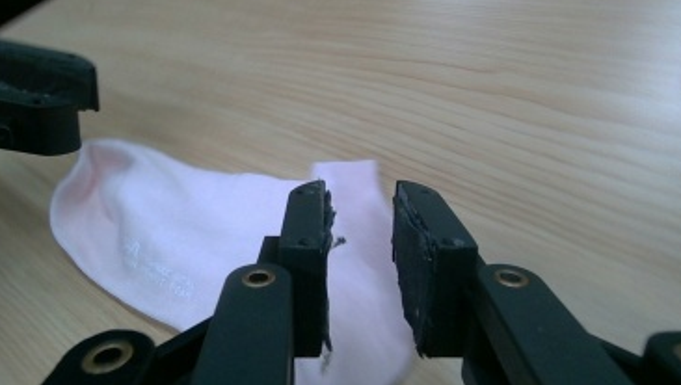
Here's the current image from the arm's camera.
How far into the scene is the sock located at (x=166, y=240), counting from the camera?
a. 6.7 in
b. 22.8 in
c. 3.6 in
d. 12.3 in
a
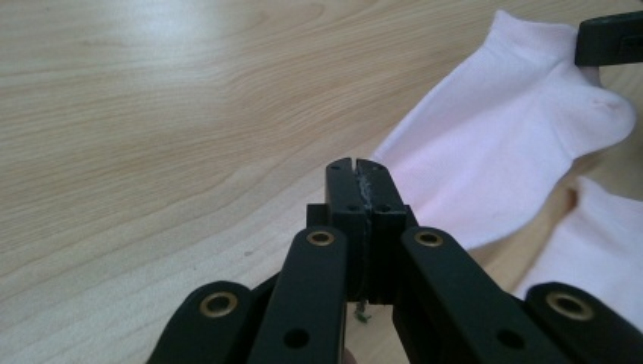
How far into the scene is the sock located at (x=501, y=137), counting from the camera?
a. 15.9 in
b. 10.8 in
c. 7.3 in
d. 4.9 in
c
